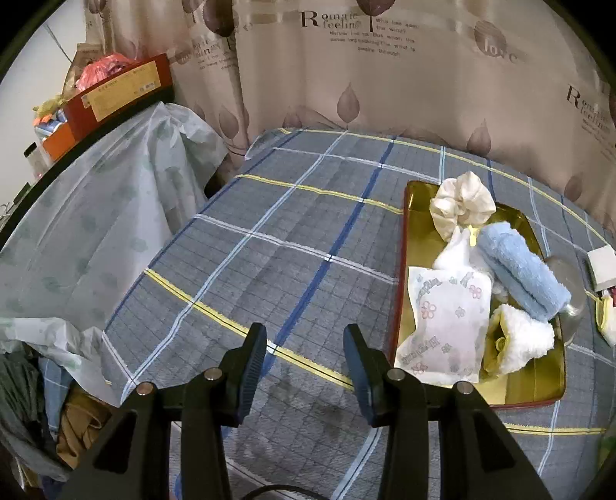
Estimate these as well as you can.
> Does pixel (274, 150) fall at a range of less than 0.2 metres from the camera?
no
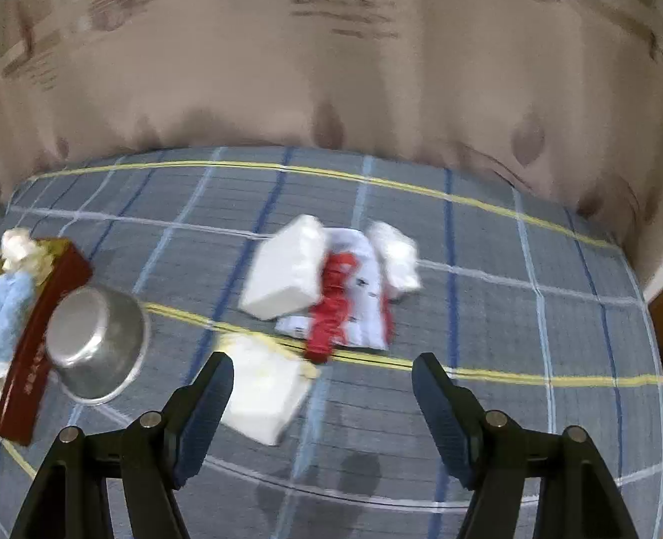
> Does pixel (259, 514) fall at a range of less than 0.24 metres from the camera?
yes
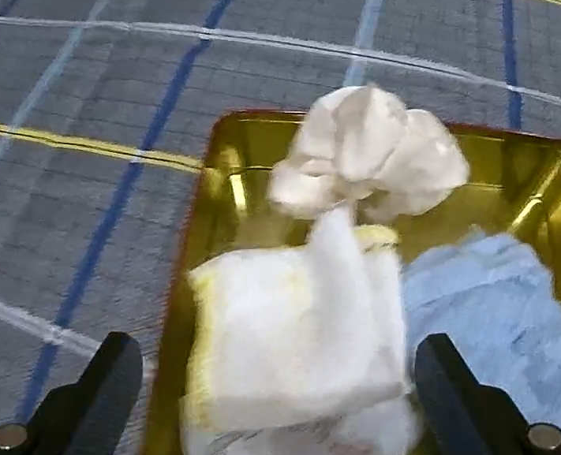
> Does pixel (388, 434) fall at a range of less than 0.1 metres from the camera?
no
